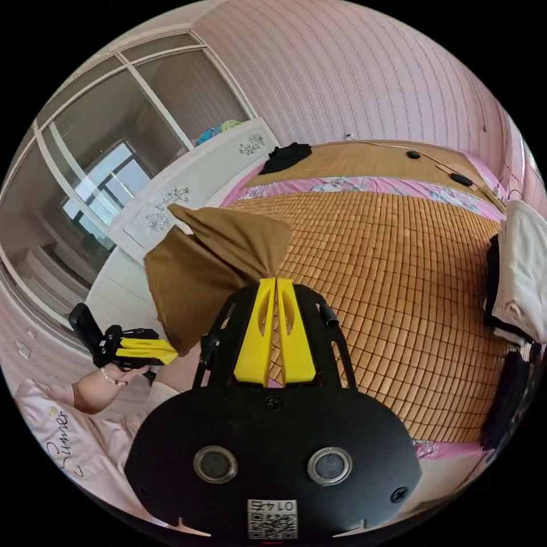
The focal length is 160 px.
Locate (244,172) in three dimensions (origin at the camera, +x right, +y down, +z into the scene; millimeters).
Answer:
(-310, -1103, 1436)

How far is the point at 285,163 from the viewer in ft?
4.144

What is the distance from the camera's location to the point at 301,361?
0.063m

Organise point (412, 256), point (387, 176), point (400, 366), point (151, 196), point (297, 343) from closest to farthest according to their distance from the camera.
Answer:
point (297, 343) < point (400, 366) < point (412, 256) < point (387, 176) < point (151, 196)

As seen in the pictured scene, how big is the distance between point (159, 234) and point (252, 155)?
125.5cm

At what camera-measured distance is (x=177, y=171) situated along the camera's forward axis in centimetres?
100.9

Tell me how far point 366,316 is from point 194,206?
1.433m

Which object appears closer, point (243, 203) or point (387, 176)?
point (387, 176)

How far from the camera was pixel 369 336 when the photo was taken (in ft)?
1.120

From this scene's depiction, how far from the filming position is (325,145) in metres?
1.322

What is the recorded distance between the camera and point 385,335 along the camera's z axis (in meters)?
0.323

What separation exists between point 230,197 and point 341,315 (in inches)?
55.27

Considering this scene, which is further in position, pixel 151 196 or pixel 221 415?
pixel 151 196

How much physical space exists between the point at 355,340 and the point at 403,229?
441 millimetres

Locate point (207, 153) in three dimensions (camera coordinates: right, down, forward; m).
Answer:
(-0.619, -1.145, 1.126)

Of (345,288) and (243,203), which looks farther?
(243,203)

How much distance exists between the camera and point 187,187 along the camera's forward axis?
1113 millimetres

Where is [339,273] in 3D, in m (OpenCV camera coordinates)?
(0.204, -0.015, 0.478)

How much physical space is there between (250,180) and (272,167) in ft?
0.856

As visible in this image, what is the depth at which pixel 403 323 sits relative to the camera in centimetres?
31.6

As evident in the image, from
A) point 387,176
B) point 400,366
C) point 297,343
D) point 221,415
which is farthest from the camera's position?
point 387,176

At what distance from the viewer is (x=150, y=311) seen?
1.164 metres

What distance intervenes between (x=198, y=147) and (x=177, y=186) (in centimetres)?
43.2
